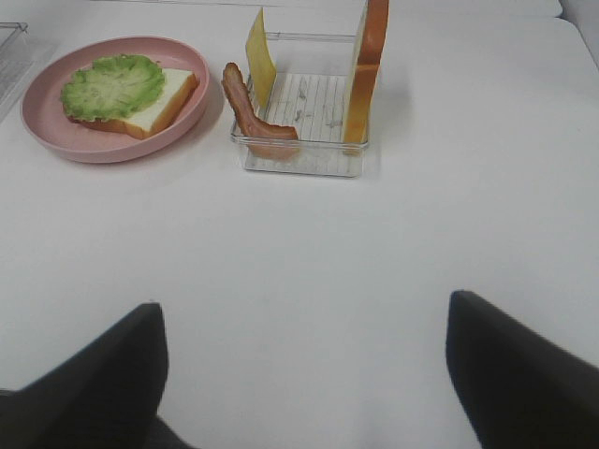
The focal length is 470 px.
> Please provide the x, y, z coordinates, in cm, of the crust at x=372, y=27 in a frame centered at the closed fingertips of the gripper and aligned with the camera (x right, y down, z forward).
(6.2, -18.4, 27.9)
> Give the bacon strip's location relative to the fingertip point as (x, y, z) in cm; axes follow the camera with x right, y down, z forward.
(-4.6, -11.1, 34.0)
